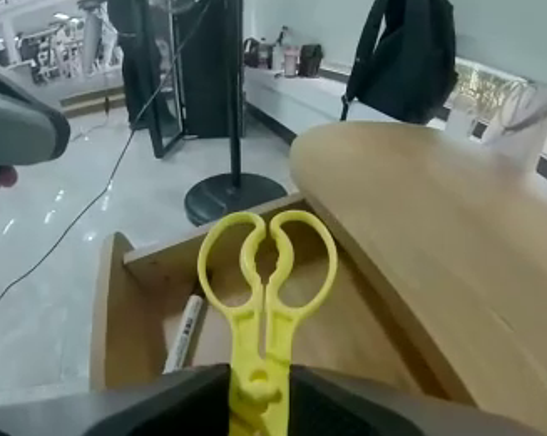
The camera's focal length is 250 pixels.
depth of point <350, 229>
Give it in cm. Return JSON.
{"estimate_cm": 18.5}

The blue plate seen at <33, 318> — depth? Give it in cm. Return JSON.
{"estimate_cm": null}

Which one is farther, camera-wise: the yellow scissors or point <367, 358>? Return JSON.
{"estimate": "point <367, 358>"}

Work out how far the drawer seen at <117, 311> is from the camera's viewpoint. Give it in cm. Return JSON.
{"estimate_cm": 19.9}

